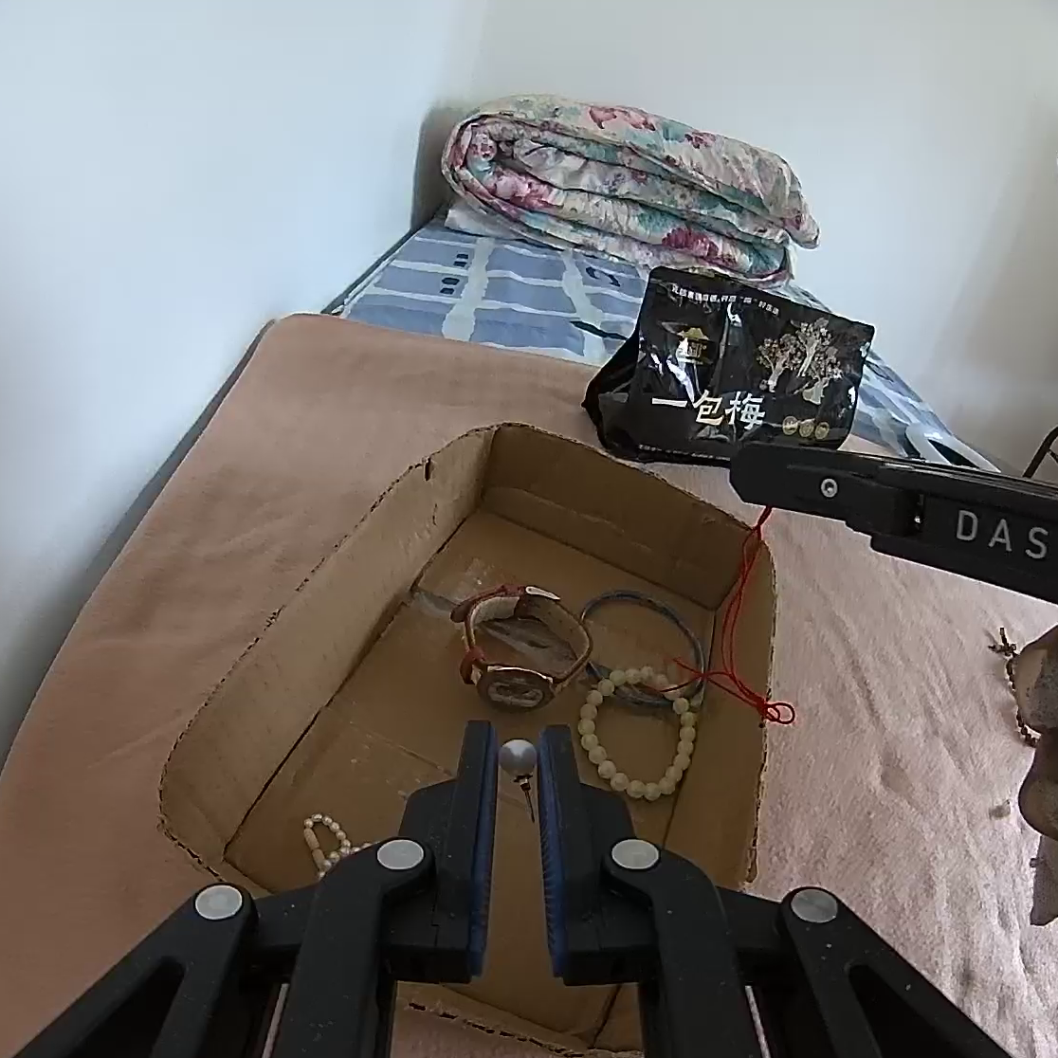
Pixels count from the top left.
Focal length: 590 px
To grasp the watch near (507,684), the gripper must open about 0.06 m.
The image puts the watch near (507,684) at a depth of 0.24 m.
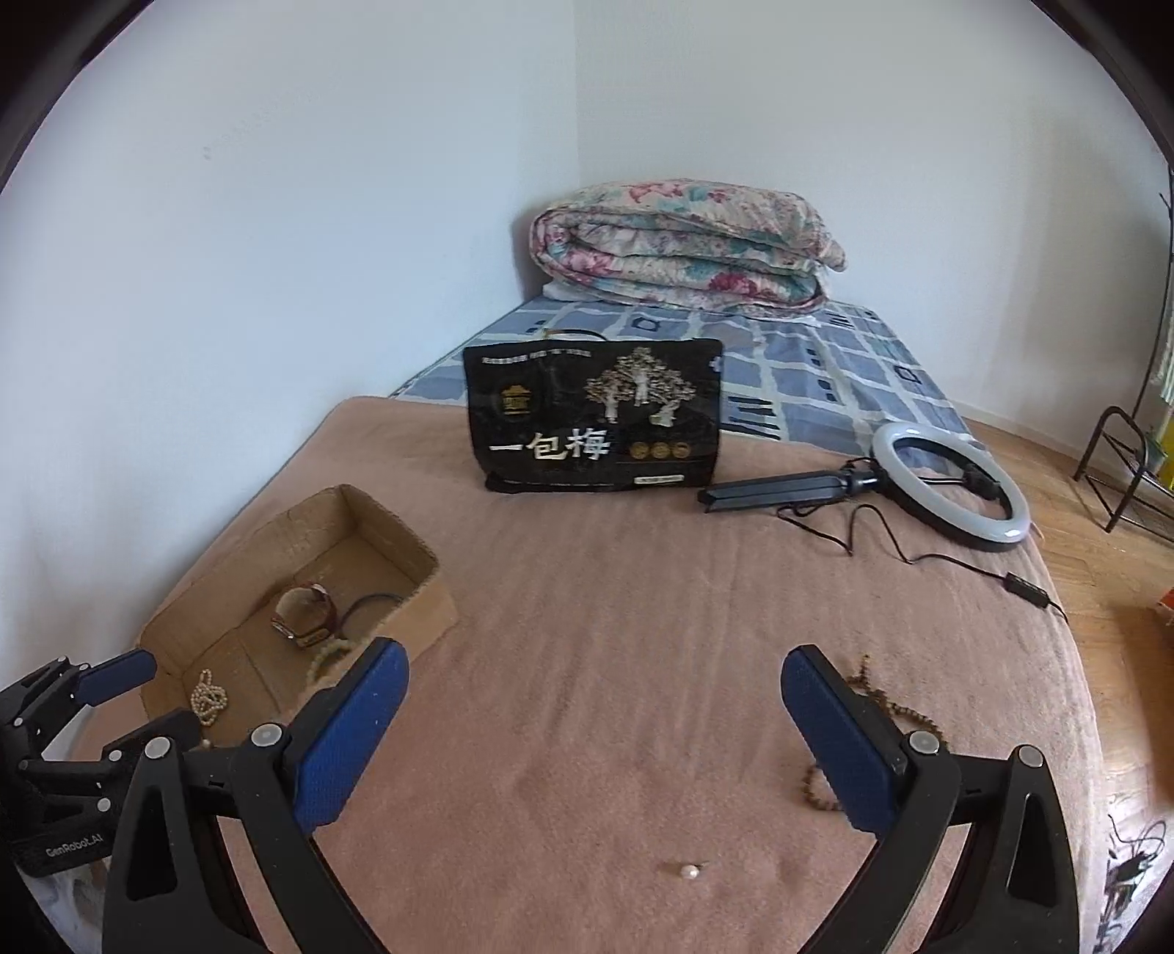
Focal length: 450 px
The image puts the black snack bag near (560,415) at a depth of 0.41 m.
